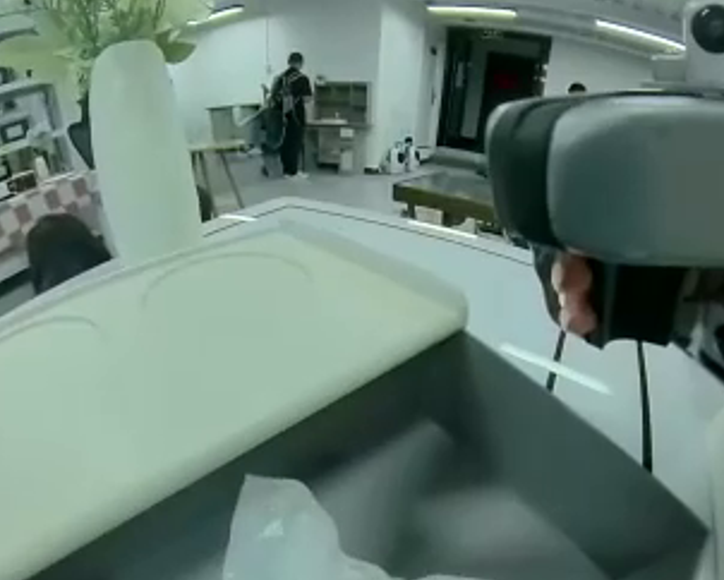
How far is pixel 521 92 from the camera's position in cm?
536.5

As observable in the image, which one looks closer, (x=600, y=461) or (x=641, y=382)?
(x=600, y=461)

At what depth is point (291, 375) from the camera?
110 millimetres

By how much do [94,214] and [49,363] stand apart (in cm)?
181.8

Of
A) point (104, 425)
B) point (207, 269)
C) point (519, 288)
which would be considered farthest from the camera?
point (519, 288)

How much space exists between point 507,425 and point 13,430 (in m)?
0.187

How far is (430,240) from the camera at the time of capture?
1.518 ft

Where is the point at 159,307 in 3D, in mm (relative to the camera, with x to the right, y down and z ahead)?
(-87, 4, 146)

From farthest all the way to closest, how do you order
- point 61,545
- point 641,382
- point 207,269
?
point 641,382, point 207,269, point 61,545

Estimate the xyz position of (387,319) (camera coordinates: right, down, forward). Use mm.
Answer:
(10, 11, 142)

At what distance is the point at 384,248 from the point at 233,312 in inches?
11.70

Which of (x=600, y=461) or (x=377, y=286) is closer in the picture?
(x=600, y=461)

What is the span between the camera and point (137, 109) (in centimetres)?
22.7

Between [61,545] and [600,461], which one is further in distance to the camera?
[600,461]

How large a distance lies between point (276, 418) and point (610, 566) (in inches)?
5.92

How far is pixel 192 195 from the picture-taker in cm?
28.1

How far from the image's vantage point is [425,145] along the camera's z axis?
567.0cm

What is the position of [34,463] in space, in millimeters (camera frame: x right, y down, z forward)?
(-90, 41, 68)

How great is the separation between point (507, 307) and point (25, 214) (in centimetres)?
177.3

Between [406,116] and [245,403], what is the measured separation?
5594mm

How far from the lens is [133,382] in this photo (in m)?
0.101

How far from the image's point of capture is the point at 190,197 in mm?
277

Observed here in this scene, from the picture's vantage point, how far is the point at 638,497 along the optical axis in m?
0.117
